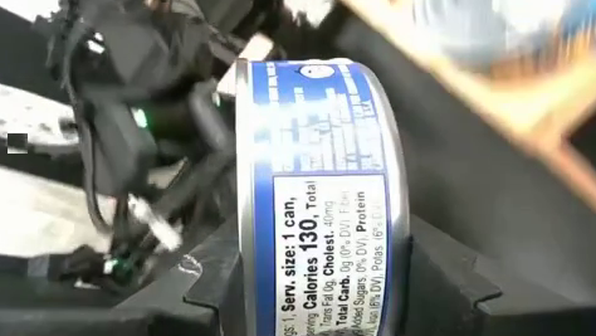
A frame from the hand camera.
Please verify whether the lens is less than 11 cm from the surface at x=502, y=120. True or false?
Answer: False
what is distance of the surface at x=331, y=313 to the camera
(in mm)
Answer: 86 mm or so.
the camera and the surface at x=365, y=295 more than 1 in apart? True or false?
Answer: True
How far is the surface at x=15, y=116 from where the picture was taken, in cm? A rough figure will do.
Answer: It's roughly 305 cm from the lens.
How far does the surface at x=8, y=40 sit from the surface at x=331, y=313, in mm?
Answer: 4117 mm
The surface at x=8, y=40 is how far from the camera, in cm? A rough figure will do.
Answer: Around 325 cm.
